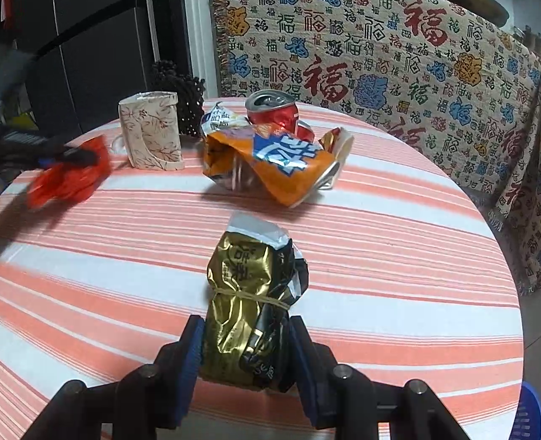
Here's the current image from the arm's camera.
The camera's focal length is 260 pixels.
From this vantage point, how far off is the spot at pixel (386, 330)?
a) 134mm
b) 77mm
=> a
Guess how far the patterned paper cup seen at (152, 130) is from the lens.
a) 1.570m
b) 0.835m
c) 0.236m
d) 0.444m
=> c
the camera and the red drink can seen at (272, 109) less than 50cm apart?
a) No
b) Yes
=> b
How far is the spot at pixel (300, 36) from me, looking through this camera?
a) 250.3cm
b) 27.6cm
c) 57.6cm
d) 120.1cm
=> c
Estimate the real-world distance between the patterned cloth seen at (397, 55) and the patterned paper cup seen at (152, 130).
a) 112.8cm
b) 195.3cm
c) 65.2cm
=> c
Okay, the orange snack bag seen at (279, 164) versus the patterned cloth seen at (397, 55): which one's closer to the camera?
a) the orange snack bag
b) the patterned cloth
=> a
